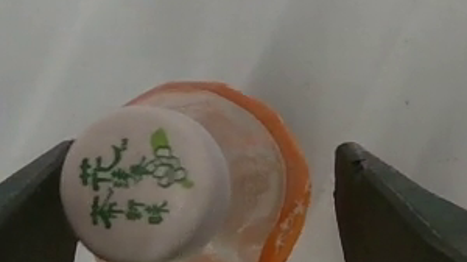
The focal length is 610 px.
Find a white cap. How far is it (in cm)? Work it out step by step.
Position in the image: (145, 180)
Edges: (70, 224), (220, 148)
Apparent size = sqrt((220 - 70)^2 + (224 - 148)^2) = 168 px
Real size ≈ 3.1 cm
Distance = focal length * real size / apparent size = 610 * 3.1 / 168 = 11.3 cm
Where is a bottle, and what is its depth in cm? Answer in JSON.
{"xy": [186, 184], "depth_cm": 10.8}
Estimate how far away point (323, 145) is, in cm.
32.7
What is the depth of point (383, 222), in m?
0.104
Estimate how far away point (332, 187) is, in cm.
32.2
